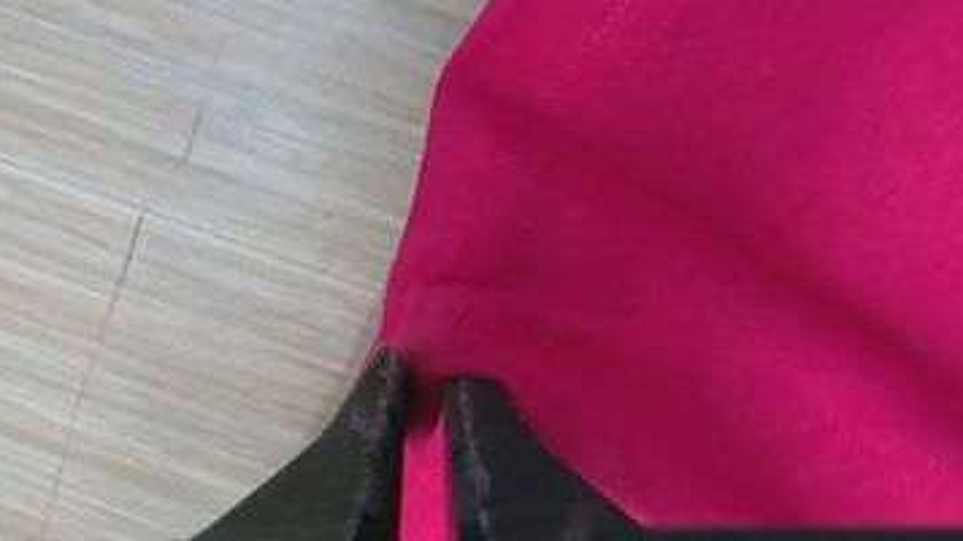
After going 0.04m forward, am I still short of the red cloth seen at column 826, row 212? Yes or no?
No.
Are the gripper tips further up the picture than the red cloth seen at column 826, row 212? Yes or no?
No.
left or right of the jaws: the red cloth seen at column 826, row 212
Right.
